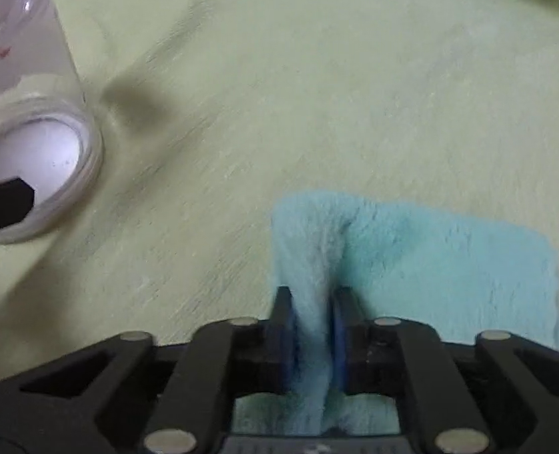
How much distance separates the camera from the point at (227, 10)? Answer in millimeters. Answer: 298 millimeters.
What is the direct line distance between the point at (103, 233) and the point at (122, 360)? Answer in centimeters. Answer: 12.8 centimeters.
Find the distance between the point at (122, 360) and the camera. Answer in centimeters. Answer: 7.9 centimeters.
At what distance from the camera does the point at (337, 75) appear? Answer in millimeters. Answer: 252 millimeters.
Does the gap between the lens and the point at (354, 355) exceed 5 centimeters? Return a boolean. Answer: True
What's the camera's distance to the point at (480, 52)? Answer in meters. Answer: 0.262 meters.
